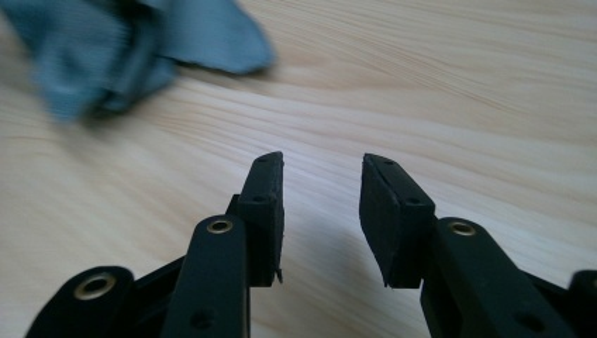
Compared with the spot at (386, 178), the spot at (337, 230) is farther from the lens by 4 cm.
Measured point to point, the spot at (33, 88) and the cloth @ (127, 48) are 7 cm apart.
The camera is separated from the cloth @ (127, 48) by 16 cm.
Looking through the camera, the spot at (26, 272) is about 13 cm away.
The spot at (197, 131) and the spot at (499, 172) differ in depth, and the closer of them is the spot at (499, 172).
